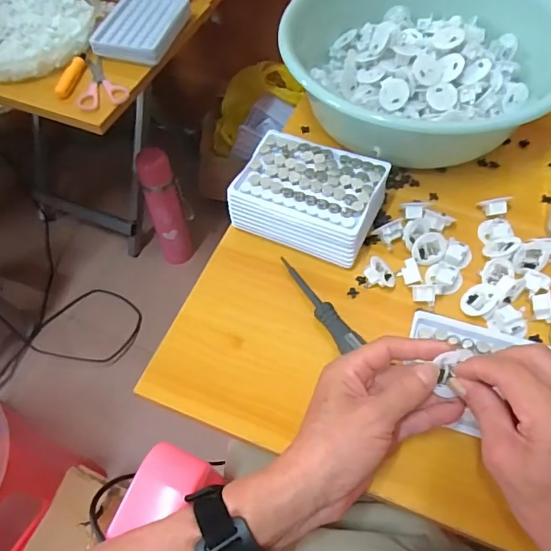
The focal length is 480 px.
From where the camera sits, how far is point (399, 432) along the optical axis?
344mm

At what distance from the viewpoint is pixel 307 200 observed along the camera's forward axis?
1.442 feet

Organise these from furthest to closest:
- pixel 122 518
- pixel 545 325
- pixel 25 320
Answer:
1. pixel 25 320
2. pixel 545 325
3. pixel 122 518

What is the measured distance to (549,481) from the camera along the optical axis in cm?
26.4

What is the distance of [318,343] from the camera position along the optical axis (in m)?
0.42

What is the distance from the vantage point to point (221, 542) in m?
0.28

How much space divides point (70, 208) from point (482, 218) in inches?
32.96

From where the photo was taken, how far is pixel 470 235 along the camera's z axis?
0.48m

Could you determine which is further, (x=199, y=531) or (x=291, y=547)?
(x=291, y=547)

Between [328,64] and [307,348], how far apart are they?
0.34 meters

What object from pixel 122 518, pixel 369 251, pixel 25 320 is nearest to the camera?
pixel 122 518

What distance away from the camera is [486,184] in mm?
513

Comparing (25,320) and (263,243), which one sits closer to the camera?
(263,243)

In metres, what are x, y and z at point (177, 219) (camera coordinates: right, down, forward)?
(-0.192, -0.108, 0.943)

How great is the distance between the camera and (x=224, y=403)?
392 millimetres

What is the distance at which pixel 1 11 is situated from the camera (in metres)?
0.64

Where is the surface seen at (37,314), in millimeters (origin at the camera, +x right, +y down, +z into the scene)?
(-473, 78, 931)

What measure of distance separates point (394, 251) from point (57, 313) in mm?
745

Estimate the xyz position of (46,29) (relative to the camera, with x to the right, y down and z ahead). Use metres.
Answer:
(-0.291, -0.311, 0.620)

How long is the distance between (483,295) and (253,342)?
0.672ft

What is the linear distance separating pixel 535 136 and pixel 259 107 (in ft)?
1.91

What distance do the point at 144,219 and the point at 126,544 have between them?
79.8cm
